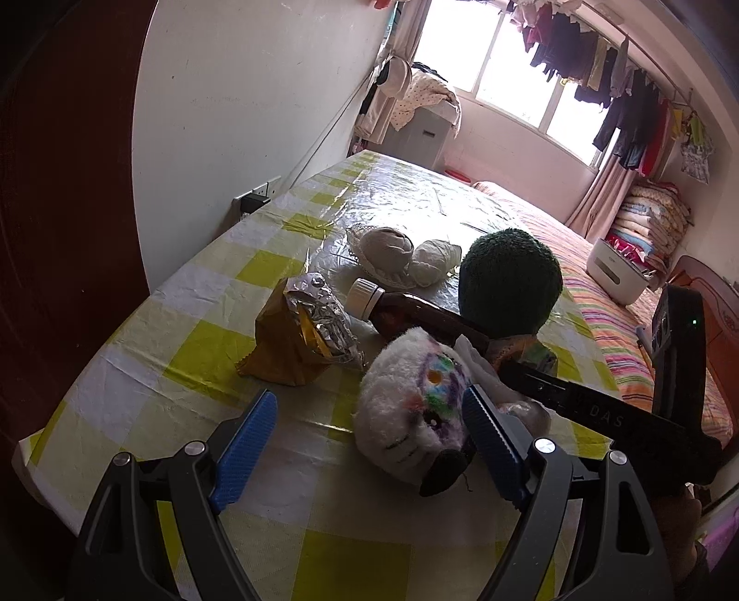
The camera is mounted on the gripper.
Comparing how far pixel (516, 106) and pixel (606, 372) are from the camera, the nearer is pixel (606, 372).
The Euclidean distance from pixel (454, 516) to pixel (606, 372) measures thirty-four centimetres.
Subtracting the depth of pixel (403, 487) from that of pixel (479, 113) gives one hundred eighty-two centimetres.
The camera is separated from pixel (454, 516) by thirteen centimetres.
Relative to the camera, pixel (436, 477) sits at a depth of eleven centimetres.
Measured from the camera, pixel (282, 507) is eleven centimetres away.
